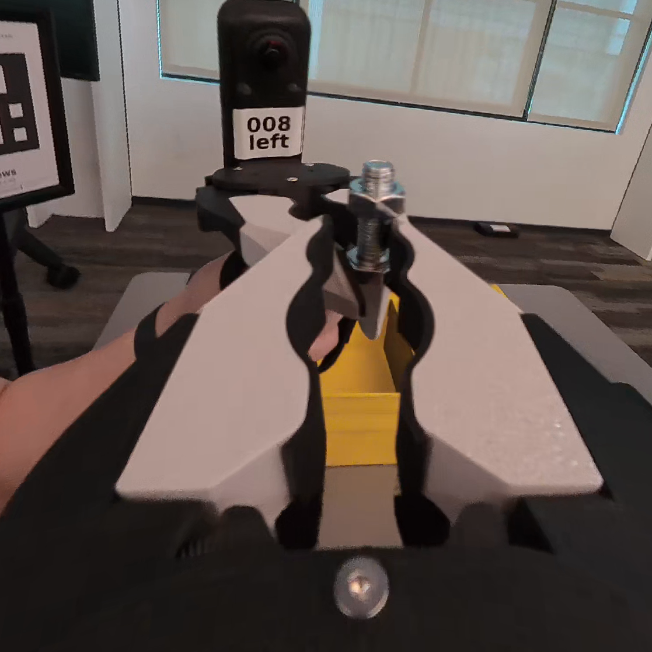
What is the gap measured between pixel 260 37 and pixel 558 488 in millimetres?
230

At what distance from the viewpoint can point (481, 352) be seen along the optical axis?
0.084m

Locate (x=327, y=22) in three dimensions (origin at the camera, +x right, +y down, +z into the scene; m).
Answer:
(0.015, -1.746, 2.462)

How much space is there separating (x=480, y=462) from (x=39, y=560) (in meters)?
0.057

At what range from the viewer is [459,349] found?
0.085 m

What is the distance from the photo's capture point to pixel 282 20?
210 millimetres

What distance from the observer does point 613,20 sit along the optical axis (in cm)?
255.3

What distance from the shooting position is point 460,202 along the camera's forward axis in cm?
306.7

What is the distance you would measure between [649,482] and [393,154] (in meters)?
3.030

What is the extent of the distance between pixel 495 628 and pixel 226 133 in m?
0.254

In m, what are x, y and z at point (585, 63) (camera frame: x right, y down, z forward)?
(1.691, -1.713, 2.690)

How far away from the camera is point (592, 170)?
3.025 meters

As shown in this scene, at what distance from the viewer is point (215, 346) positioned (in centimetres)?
9.0

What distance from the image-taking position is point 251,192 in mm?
220

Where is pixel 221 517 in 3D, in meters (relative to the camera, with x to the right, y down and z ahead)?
(-0.013, 0.024, 0.066)

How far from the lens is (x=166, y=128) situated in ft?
8.656
